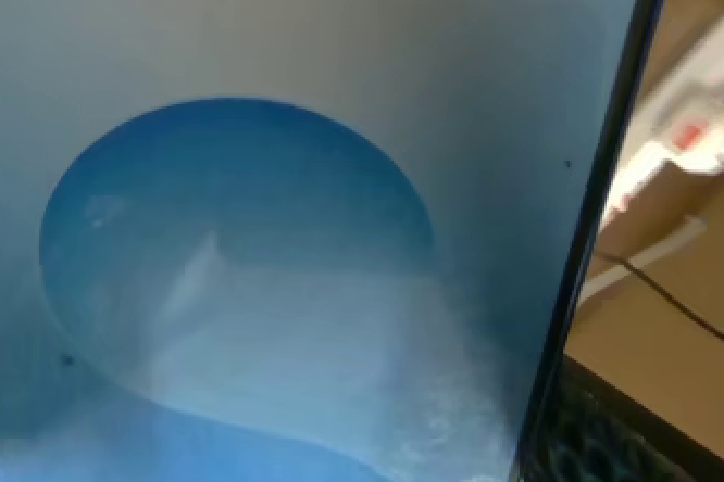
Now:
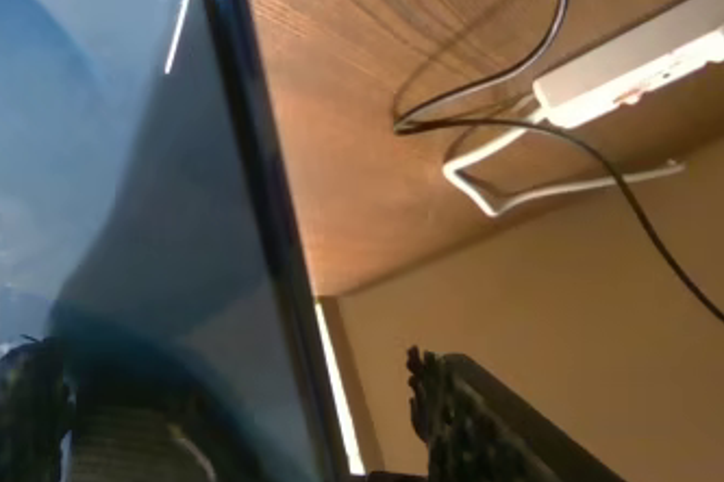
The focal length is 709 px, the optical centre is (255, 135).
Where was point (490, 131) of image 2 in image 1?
hidden
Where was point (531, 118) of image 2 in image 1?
hidden
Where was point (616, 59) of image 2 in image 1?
hidden
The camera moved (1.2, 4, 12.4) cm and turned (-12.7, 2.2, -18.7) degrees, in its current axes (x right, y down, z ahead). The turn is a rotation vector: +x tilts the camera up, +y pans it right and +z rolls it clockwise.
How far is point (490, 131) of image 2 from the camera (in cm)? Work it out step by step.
In image 1: hidden, so can't triangulate
Depth ≈ 51.4 cm
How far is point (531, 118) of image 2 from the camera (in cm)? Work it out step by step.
In image 1: hidden, so can't triangulate
Depth ≈ 48.6 cm
